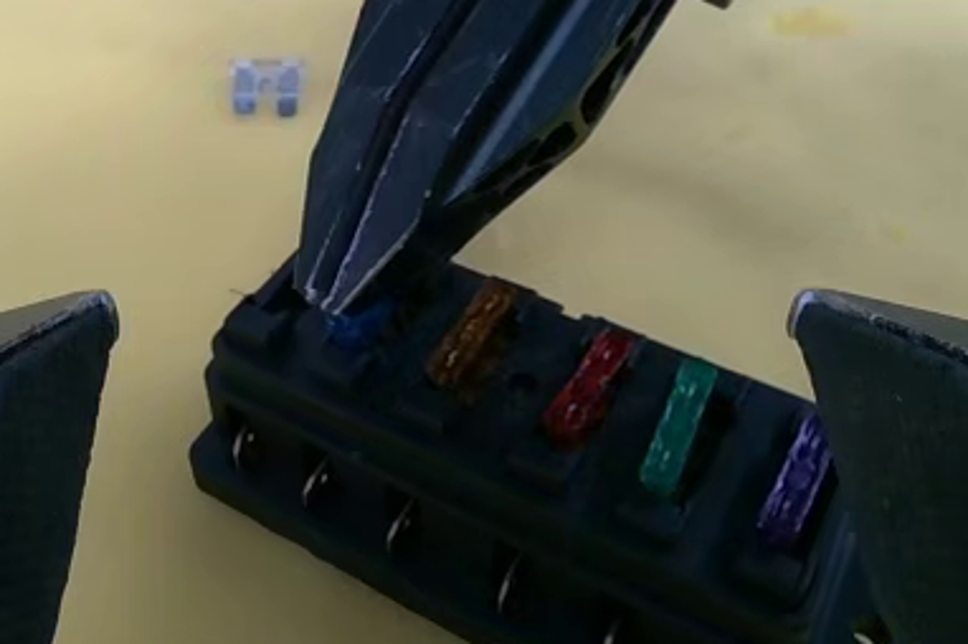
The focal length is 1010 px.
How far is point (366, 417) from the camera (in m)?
0.139
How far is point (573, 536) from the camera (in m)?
0.127
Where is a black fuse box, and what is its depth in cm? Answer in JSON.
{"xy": [647, 604], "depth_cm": 12.4}
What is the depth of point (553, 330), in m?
0.147
